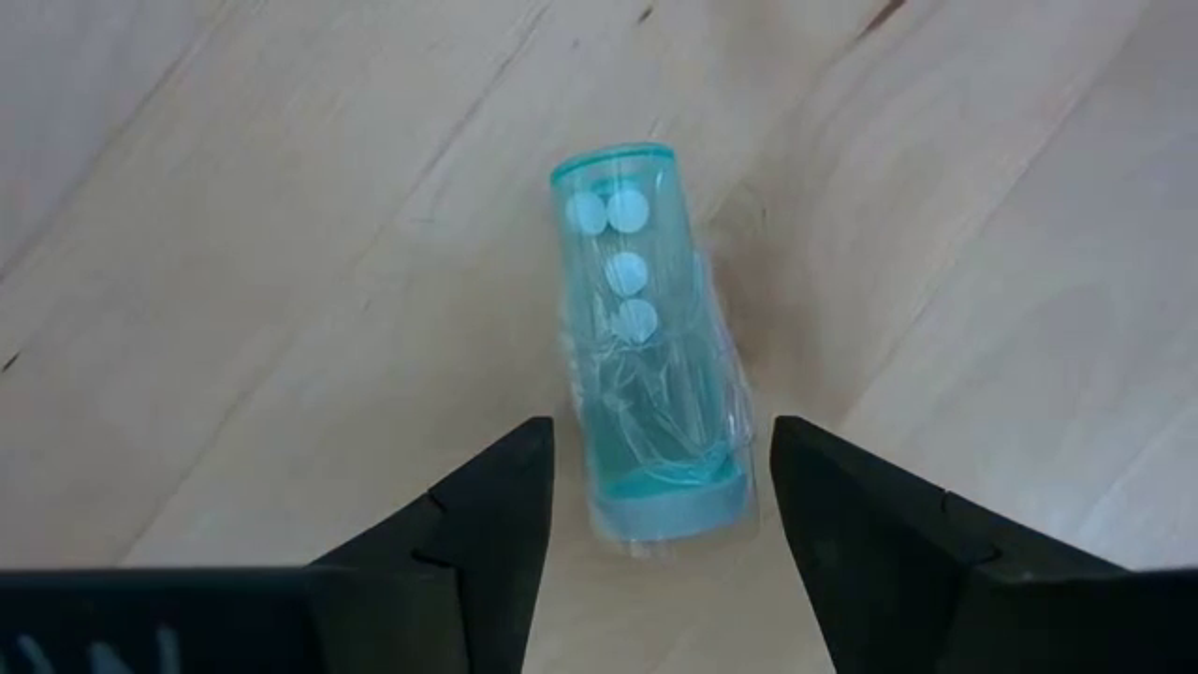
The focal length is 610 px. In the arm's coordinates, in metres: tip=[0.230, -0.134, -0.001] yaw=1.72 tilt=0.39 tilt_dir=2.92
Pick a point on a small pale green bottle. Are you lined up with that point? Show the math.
Small pale green bottle: pixel (642, 337)
Where the gripper would land: (660, 448)
Error right in the picture ≈ -0.002 m
Error up in the picture ≈ 0.020 m
Picture right, in the arm's axes = (cos(yaw), sin(yaw)) = (cos(1.72), sin(1.72)) = (-0.149, 0.989)
Picture up, in the arm's axes = (-sin(yaw), cos(yaw)) = (-0.989, -0.149)
Move = error right · picture right + error up · picture up = -0.002 · (-0.149, 0.989) + 0.020 · (-0.989, -0.149) = (-0.019, -0.005) m
New position = tip + move = (0.230, -0.134) + (-0.019, -0.005) = (0.211, -0.139) m
Length of the move = √((-0.019)² + (-0.005)²) = 0.01965 m
Lined up (within 0.02 m)? 0.01965 < 0.02, so yes
